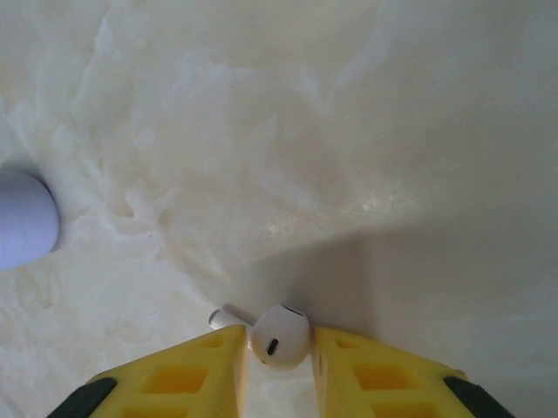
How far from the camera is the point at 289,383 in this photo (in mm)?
101

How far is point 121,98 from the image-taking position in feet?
0.37

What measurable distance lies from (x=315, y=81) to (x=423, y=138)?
28 millimetres

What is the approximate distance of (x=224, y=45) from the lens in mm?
89

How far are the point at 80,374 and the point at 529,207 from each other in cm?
19.4

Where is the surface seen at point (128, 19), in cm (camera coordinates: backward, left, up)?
(-10.3, 4.6, 5.9)

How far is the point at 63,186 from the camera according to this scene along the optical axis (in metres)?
0.14

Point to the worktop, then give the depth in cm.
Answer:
(288, 131), 8.5 cm

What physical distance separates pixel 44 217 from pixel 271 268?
0.10 metres

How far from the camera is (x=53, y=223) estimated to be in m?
0.14

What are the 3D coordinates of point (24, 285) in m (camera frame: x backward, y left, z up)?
(-0.176, 0.132, -0.038)

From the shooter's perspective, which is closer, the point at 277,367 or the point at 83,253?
the point at 277,367

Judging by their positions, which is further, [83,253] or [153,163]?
[83,253]

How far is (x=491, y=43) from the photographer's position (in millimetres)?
61

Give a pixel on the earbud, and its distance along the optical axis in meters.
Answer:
(281, 336), 0.089 meters

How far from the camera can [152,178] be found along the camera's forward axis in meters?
0.11

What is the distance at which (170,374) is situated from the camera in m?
0.07

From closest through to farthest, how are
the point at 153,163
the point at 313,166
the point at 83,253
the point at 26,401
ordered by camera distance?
the point at 313,166
the point at 153,163
the point at 83,253
the point at 26,401
